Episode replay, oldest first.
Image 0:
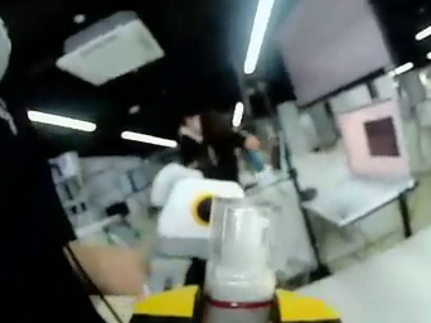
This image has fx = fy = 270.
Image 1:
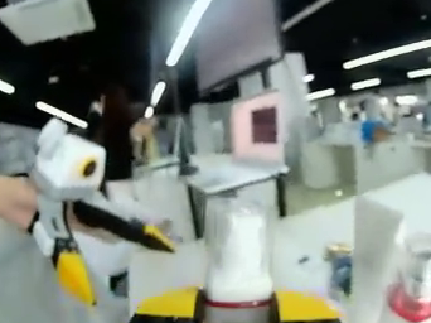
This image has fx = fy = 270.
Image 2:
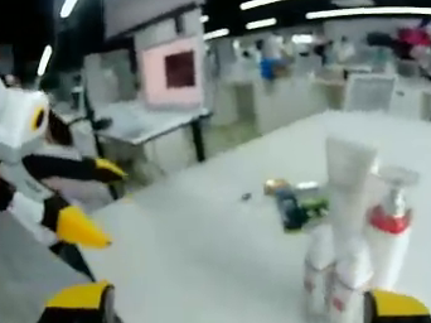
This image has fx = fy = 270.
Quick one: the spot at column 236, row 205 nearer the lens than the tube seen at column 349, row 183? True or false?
False.

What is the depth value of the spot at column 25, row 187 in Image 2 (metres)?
The spot at column 25, row 187 in Image 2 sits 0.199 m from the camera.

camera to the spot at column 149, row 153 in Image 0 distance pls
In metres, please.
The camera sees the spot at column 149, row 153 in Image 0 at a depth of 5.072 m.

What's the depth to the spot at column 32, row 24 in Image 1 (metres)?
The spot at column 32, row 24 in Image 1 is at a depth of 2.008 m.

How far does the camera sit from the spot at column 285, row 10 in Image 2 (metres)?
The spot at column 285, row 10 in Image 2 sits 4.505 m from the camera.

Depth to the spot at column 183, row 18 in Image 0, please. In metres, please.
The spot at column 183, row 18 in Image 0 has a depth from the camera of 2.685 m.

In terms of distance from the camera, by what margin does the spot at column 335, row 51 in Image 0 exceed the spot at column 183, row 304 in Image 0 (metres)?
Along the optical axis, the spot at column 335, row 51 in Image 0 is offset behind the spot at column 183, row 304 in Image 0 by 0.567 m.

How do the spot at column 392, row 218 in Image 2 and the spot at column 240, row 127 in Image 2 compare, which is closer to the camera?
Between the spot at column 392, row 218 in Image 2 and the spot at column 240, row 127 in Image 2, the one closer to the camera is the spot at column 392, row 218 in Image 2.

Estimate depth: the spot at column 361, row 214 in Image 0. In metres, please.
Relative to the camera, the spot at column 361, row 214 in Image 0 sits at a depth of 0.581 m.

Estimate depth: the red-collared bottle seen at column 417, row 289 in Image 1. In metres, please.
The red-collared bottle seen at column 417, row 289 in Image 1 has a depth from the camera of 0.120 m.

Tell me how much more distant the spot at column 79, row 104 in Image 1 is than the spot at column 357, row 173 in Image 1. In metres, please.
Along the optical axis, the spot at column 79, row 104 in Image 1 is offset behind the spot at column 357, row 173 in Image 1 by 1.850 m.

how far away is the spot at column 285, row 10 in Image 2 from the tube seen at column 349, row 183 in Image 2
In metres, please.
Going straight from the tube seen at column 349, row 183 in Image 2 to the spot at column 285, row 10 in Image 2 covers 5.348 m.

